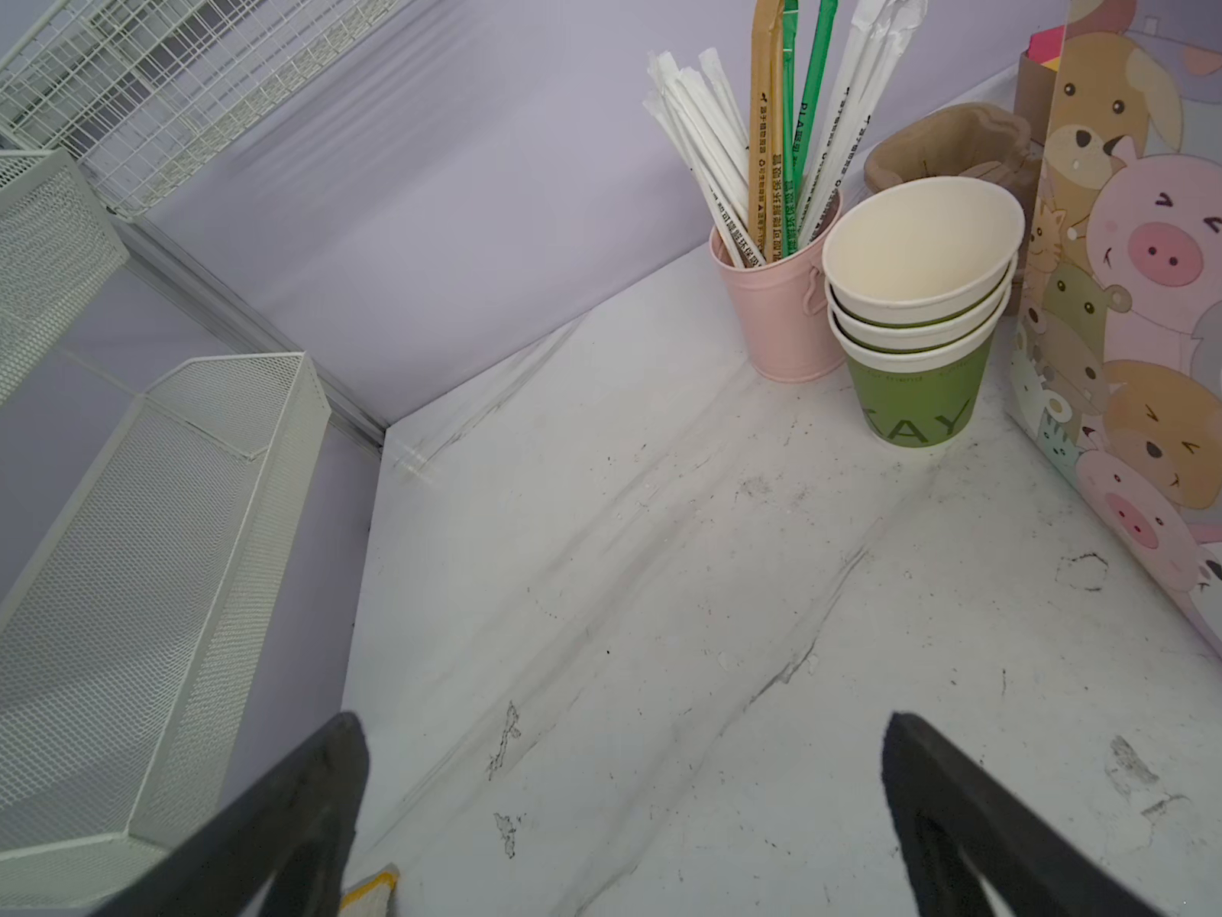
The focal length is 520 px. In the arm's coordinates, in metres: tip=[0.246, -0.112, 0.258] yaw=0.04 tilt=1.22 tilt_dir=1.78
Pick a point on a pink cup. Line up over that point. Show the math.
Pink cup: pixel (778, 297)
Where the gripper would land: (828, 864)
Offset right in the picture ≈ 0.056 m (as if seen from straight overhead; perspective puts the point's pixel left of the landing spot)
Offset up in the picture ≈ 0.290 m
Picture right, in the arm's axes = (cos(yaw), sin(yaw)) = (cos(0.04), sin(0.04)) = (0.999, 0.040)
Picture up, in the arm's axes = (-sin(yaw), cos(yaw)) = (-0.040, 0.999)
Move = offset right · picture right + offset up · picture up = 0.056 · (0.999, 0.040) + 0.290 · (-0.040, 0.999) = (0.044, 0.292) m
Target = tip + move = (0.246, -0.112) + (0.044, 0.292) = (0.290, 0.180) m
Distance to move = √(0.044² + 0.292²) = 0.295 m
Already lined up (within 0.02 m)? 0.295 ≥ 0.02, so no
